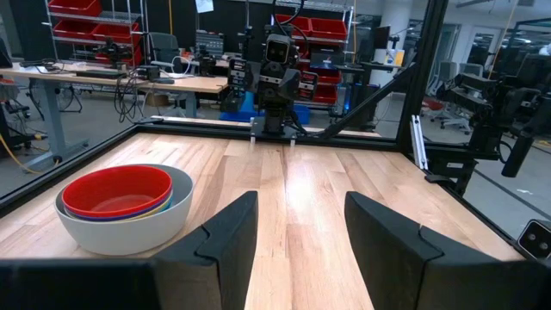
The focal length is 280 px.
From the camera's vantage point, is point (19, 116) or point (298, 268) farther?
point (19, 116)

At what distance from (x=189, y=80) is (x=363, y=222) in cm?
238.8

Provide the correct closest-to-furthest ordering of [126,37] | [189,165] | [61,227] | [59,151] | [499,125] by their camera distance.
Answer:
[61,227]
[189,165]
[499,125]
[59,151]
[126,37]

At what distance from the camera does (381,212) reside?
85 millimetres

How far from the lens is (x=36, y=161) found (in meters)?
2.315

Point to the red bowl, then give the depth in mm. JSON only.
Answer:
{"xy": [120, 189], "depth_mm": 386}

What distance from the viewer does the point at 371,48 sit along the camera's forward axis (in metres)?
4.056

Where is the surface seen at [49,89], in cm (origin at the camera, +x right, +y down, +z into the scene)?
(-189.7, -56.2, 229.0)

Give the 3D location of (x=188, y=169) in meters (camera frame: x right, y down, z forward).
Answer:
(-0.179, 0.023, 0.563)

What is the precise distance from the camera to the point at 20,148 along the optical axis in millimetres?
2558

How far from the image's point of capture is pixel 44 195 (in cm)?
43.1

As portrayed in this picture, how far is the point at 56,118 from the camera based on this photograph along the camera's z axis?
2.416m

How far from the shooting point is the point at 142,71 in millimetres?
2144

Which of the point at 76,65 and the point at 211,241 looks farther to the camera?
the point at 76,65

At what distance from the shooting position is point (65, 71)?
6.819ft

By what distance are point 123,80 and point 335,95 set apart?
3.141 meters

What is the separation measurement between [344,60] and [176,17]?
7.799 ft

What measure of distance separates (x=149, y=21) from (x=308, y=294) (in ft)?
13.073

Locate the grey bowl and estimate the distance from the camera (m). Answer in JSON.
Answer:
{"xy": [129, 226], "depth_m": 0.296}
